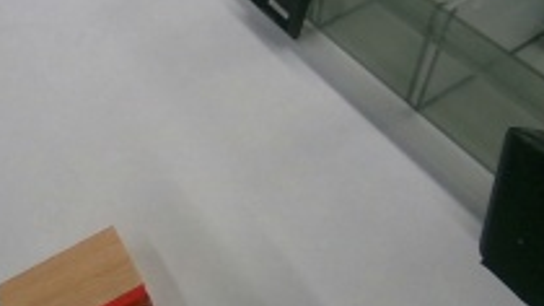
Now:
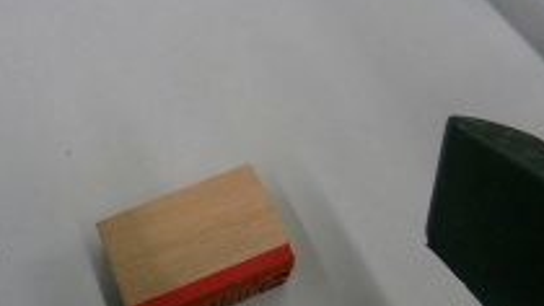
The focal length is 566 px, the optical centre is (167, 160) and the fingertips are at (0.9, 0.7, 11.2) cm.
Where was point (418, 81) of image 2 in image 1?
[258, 142]
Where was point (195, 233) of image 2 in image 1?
[69, 286]
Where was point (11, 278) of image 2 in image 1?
out of view
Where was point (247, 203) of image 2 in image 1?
[110, 257]
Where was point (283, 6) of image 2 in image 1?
[150, 95]
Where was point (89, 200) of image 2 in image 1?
out of view
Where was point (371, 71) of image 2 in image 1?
[220, 138]
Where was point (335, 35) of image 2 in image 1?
[191, 112]
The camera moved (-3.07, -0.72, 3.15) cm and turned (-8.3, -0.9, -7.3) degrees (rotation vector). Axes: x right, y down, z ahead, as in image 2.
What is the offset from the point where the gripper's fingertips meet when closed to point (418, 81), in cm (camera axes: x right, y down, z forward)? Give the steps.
Match in image 1: (258, 142)
Lens distortion: small
With the camera's turn undone = (258, 142) rotated by (8.3, 0.9, 7.3) degrees = (275, 72)
Shift in x = 275 − 418 = -143 px
Pixels from centre = 275 − 167 = 108 px
Depth = (focal length × move right − pixels from centre × move ahead) ÷ shift = (566 × (-3.07) − 108 × 3.15) ÷ (-143) = (-1737.62 − 340.2) ÷ (-143) = -2077.82 ÷ (-143) = 14.5 cm
Right of the camera = (x − centre x) × depth ÷ focal length = (418 − 167) × 14.5 ÷ 566 = 6.4 cm
Down from the camera = (y − centre y) × depth ÷ focal length = (81 − 160) × 14.5 ÷ 566 = -2.0 cm
Offset = (right, down, depth) − fingertips = (6.4, -2.0, 14.5) − (0.9, 0.7, 11.2) = (5.5, -2.7, 3.3) cm
Is that point where the fingertips would close? no
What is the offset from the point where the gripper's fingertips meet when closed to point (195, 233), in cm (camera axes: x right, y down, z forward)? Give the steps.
Match in image 1: (69, 286)
Lens distortion: small
With the camera's turn undone = (69, 286) rotated by (8.3, 0.9, 7.3) degrees = (70, 190)
Shift in x = 70 − 195 = -125 px
Pixels from centre = 70 − 167 = -97 px
Depth = (focal length × move right − pixels from centre × move ahead) ÷ shift = (566 × (-3.07) − (-97) × 3.15) ÷ (-125) = (-1737.62 − (-305.55)) ÷ (-125) = -1432.07 ÷ (-125) = 11.5 cm
Right of the camera = (x − centre x) × depth ÷ focal length = (195 − 167) × 11.5 ÷ 566 = 0.6 cm
Down from the camera = (y − centre y) × depth ÷ focal length = (233 − 160) × 11.5 ÷ 566 = 1.5 cm
Offset = (right, down, depth) − fingertips = (0.6, 1.5, 11.5) − (0.9, 0.7, 11.2) = (-0.3, 0.8, 0.3) cm
Is that point where the fingertips would close? yes
